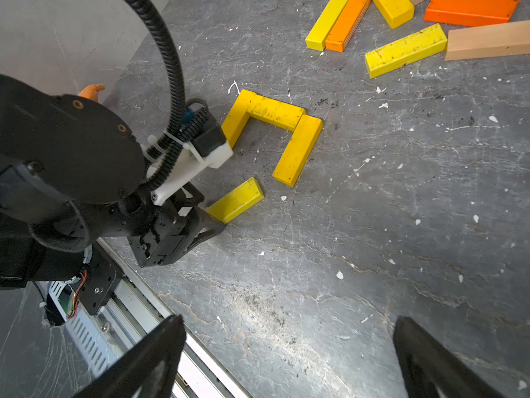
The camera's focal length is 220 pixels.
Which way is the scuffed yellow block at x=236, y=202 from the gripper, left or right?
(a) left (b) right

(a) left

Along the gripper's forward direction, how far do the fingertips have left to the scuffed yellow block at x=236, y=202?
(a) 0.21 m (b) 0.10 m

(a) 0.21 m

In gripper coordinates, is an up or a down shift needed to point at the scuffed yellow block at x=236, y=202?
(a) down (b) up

(a) down

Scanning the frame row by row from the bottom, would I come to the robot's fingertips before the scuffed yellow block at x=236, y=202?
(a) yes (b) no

(a) yes

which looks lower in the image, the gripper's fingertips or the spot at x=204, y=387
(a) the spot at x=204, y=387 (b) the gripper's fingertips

(a) the spot at x=204, y=387

